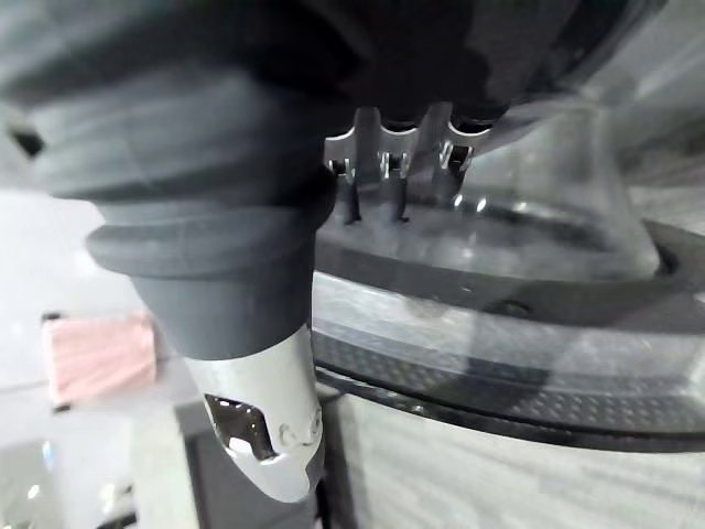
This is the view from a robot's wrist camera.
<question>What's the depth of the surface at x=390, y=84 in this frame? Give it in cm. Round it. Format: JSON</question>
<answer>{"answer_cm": 6}</answer>
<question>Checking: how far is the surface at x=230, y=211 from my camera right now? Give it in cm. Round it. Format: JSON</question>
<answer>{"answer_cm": 6}</answer>
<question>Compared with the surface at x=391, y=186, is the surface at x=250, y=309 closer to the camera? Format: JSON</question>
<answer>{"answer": true}</answer>
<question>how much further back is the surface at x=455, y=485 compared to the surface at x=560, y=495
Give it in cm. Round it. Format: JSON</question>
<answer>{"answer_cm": 24}</answer>
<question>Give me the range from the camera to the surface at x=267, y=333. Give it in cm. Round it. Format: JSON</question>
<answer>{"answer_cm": 8}</answer>
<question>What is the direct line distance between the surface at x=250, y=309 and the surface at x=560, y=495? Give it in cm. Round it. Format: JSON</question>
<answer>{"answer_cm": 89}</answer>
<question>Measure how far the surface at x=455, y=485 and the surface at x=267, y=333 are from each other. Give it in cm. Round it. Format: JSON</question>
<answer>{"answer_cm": 106}</answer>
